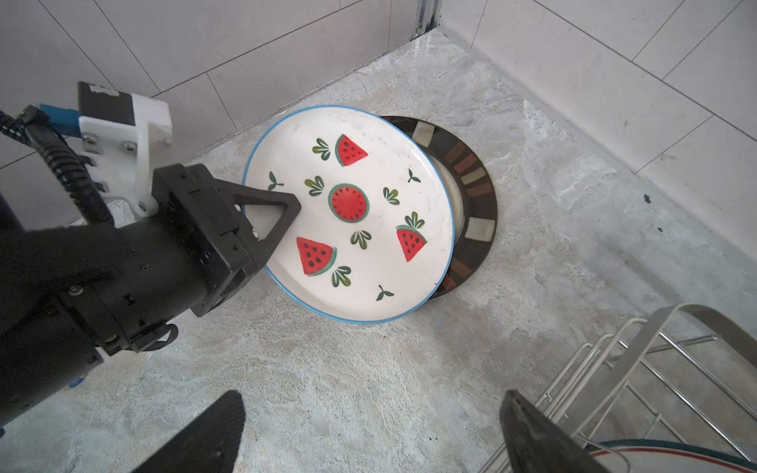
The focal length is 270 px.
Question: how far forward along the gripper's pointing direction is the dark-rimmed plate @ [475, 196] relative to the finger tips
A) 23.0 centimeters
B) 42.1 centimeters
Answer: A)

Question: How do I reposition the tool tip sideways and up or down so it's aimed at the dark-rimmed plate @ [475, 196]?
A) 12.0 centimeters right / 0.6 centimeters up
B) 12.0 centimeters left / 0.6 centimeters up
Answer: A)

